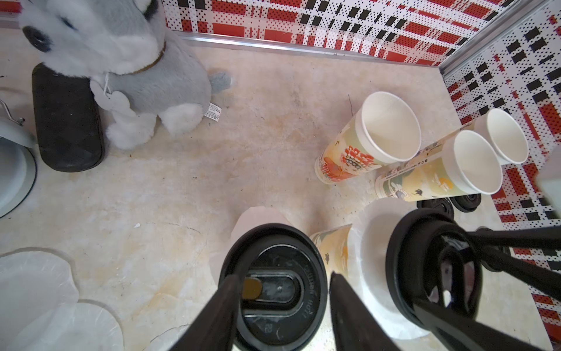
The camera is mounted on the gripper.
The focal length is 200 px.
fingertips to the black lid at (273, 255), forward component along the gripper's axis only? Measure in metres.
Approximately 0.045 m
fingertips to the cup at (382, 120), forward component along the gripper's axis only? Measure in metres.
Approximately 0.228 m
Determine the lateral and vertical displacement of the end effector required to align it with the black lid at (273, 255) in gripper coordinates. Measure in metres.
Left 0.007 m / down 0.031 m
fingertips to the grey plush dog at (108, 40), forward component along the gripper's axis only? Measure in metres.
Approximately 0.146 m
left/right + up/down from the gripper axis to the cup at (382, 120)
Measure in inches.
Right 5.7 in / up 0.9 in
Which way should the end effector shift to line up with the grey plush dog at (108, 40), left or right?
Left
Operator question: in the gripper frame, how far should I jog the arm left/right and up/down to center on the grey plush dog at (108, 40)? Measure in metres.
Left 0.158 m / up 0.108 m
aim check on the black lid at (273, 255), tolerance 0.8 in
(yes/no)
No
